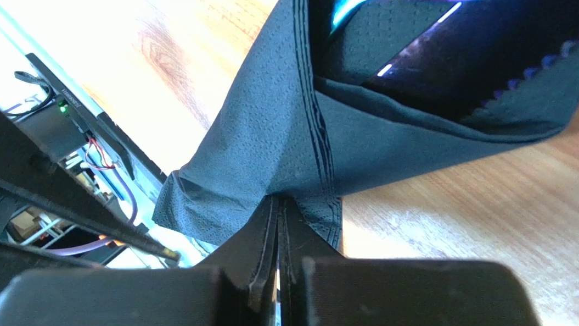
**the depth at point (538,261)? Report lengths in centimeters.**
8.3 cm

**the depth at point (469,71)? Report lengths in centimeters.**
6.7 cm

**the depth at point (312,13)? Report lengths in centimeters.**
8.3 cm

